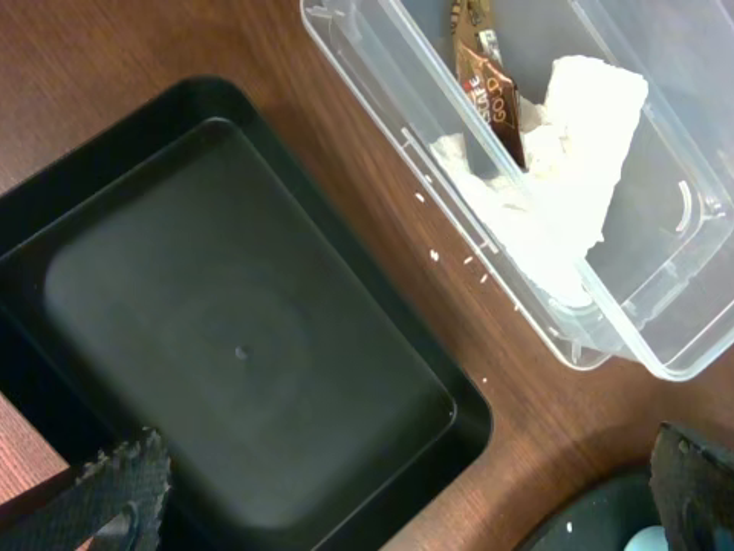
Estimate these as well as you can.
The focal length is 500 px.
**Tell me whether the jaws would still fall short of the shallow black tray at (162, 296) once pushed 0.077 metres along their axis. Reply YES or NO.**
YES

**My fingers vs the shallow black tray: how far apart, left to right (m)?**
0.151 metres to the left

